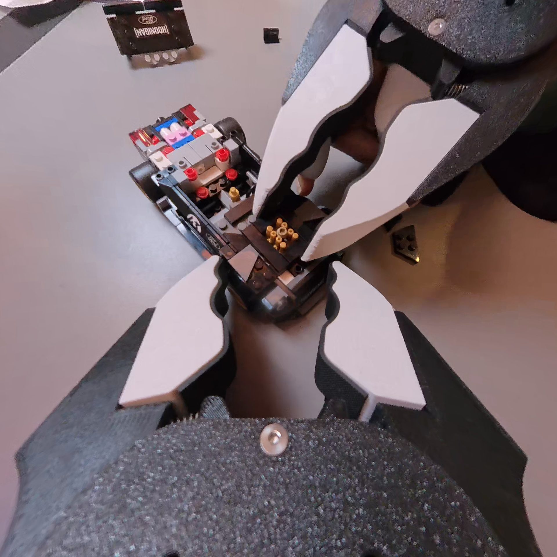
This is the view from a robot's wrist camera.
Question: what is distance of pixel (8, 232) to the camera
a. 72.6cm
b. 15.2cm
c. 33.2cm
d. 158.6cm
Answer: b

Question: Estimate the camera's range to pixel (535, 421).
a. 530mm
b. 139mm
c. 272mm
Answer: b

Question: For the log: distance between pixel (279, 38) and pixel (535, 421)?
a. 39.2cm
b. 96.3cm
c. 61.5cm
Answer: a

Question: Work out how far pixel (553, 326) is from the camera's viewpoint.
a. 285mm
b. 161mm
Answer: b

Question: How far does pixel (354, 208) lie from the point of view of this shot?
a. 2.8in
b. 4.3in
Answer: b

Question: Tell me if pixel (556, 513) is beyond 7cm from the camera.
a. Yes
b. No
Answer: a

